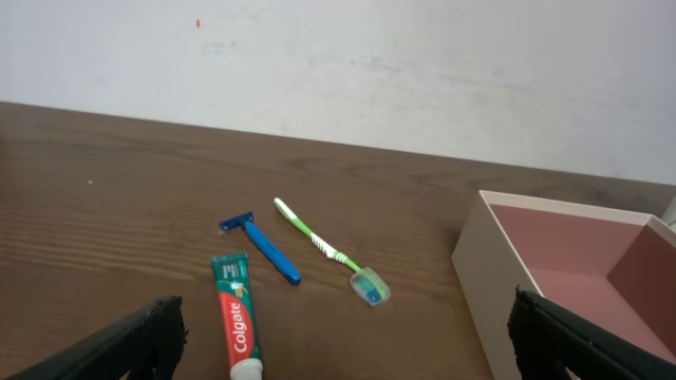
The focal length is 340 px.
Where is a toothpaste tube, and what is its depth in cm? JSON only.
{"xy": [228, 265], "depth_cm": 31.9}
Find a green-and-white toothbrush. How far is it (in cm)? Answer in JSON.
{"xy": [370, 285], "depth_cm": 31.8}
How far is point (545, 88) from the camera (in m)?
0.58
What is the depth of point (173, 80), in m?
0.56
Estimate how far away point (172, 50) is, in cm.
53.7
